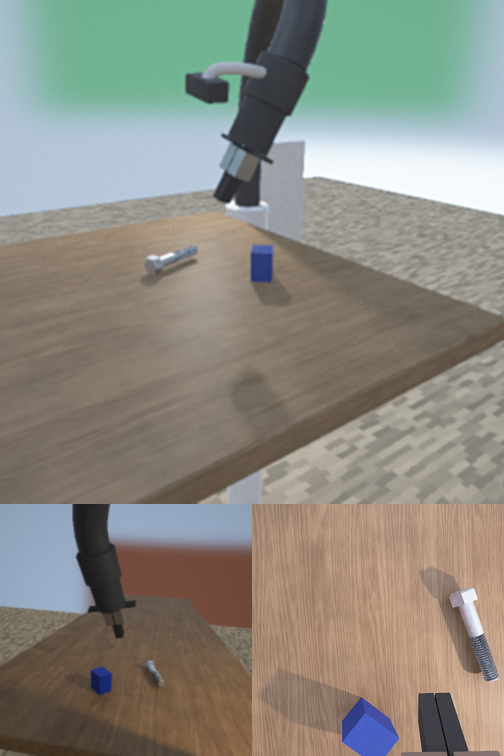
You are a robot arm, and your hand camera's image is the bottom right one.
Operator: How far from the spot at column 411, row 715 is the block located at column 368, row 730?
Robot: They're about 7 cm apart.
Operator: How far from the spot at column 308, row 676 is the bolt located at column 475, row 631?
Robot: They're about 17 cm apart.
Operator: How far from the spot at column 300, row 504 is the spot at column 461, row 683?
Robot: They're about 24 cm apart.
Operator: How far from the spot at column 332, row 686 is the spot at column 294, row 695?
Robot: They're about 4 cm apart.
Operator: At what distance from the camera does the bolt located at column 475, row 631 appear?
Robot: Somewhere near 24 cm.
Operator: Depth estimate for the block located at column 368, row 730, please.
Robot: Maybe 21 cm.
